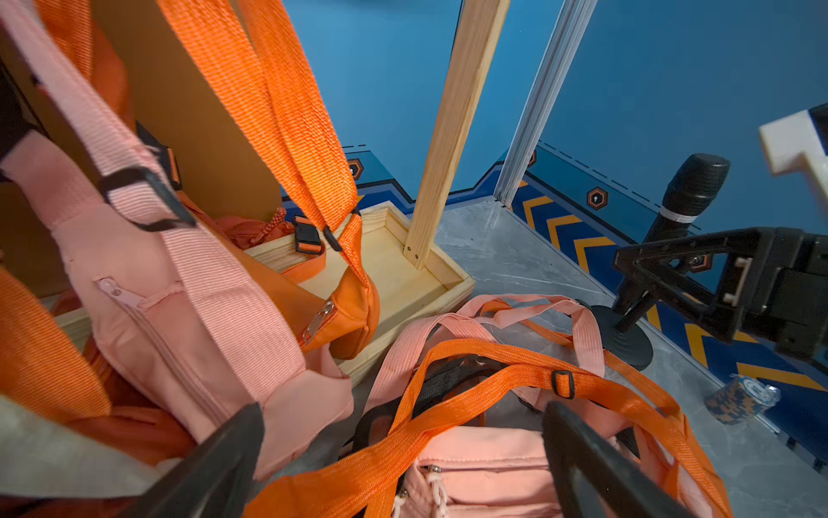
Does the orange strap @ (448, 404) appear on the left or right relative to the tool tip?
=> right
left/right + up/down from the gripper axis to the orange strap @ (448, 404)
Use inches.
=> 1.8 inches to the right / 7.4 inches down
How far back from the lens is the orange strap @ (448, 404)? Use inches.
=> 12.3 inches
